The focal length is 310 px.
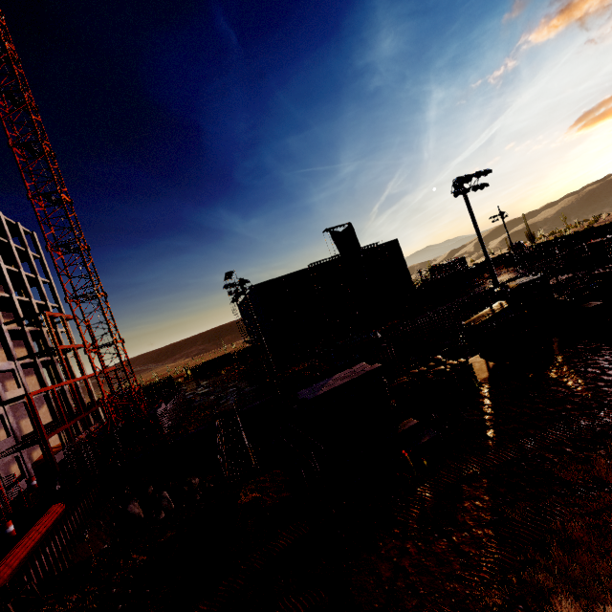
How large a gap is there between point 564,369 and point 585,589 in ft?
36.6

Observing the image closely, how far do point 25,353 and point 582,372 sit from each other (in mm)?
57784

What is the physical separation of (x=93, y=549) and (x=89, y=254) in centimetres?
2509

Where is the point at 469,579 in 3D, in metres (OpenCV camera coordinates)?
(3.64, 6.12, 6.84)

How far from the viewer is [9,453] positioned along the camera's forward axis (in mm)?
25125

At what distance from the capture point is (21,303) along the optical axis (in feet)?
129

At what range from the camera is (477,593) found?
6.52 m

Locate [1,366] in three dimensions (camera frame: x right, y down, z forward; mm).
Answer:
(-29828, 5947, 29969)

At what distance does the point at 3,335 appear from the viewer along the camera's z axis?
32.0 m

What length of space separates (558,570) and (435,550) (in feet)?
8.32

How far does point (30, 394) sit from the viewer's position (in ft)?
84.9

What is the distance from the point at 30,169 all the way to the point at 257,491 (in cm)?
3710

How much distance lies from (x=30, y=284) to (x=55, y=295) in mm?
3372

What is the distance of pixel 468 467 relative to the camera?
33.4ft

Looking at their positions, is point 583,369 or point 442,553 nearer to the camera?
point 442,553

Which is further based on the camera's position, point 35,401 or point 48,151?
point 35,401

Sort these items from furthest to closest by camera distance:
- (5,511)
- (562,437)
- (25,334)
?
(25,334), (5,511), (562,437)

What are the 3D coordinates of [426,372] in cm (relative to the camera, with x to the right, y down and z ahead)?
(666, 366, 1684)

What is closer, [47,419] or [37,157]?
[37,157]

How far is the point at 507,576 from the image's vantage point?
663cm

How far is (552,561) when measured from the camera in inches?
260

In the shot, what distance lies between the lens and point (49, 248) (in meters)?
28.0

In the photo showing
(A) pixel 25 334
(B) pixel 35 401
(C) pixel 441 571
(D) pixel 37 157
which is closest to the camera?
(C) pixel 441 571
